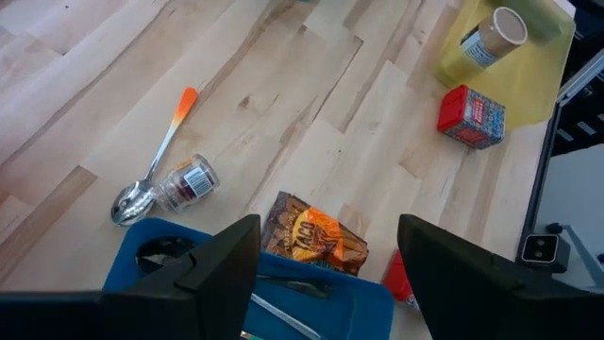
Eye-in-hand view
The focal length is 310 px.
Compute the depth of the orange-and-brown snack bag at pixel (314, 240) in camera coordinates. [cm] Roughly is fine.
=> ~34 cm
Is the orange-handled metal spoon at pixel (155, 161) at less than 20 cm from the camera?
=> No
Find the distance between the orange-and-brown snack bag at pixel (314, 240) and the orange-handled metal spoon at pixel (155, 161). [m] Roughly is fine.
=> ~0.19 m
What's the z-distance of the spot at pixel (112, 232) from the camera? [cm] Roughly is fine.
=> ~30 cm
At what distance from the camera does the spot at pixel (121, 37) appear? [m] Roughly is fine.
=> ~0.35 m
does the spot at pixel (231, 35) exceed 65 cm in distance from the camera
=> No
